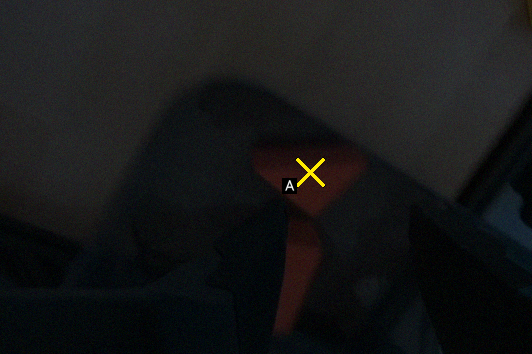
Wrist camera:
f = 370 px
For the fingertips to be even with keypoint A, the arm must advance 0.08m.
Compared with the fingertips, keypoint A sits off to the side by 0.01m to the left.
